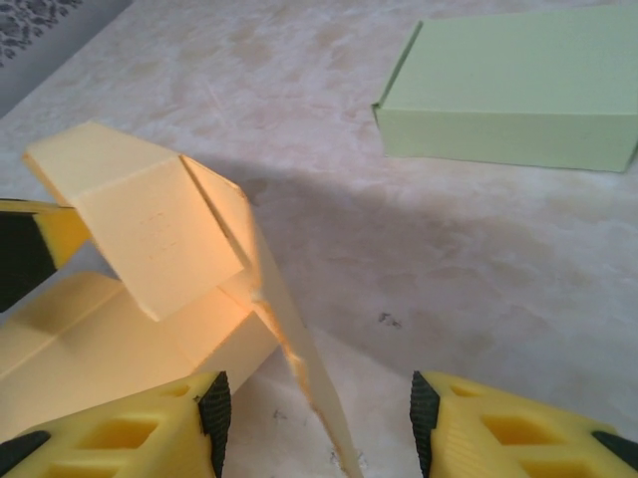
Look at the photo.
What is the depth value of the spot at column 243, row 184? 12.6 in
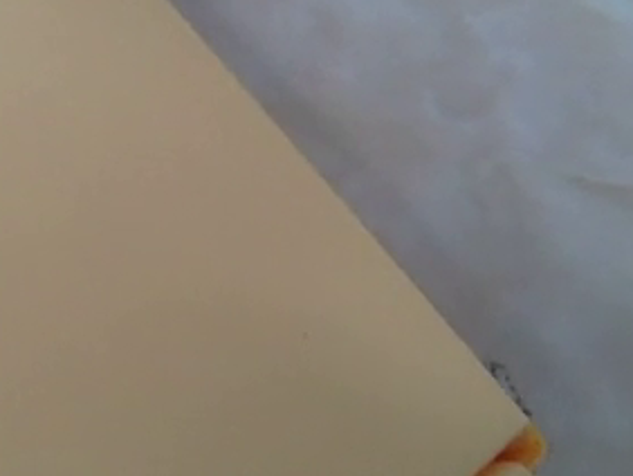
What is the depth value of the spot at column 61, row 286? 4.3 in
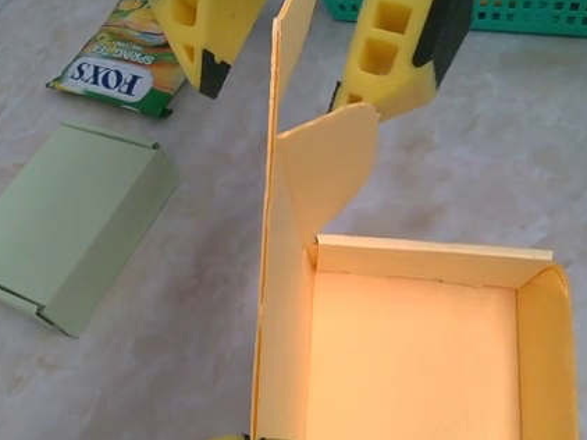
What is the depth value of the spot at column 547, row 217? 14.3 in
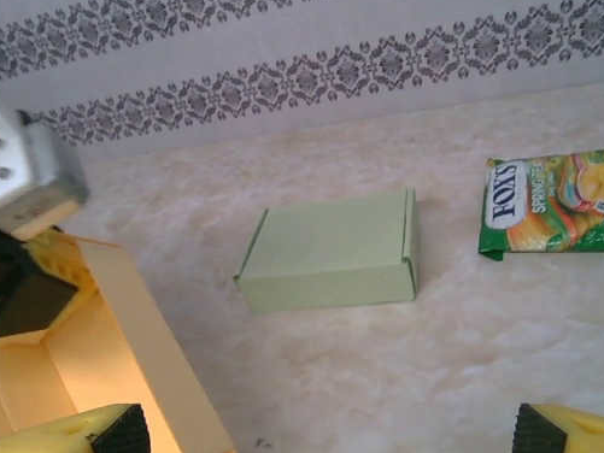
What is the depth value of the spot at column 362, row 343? 14.2 in
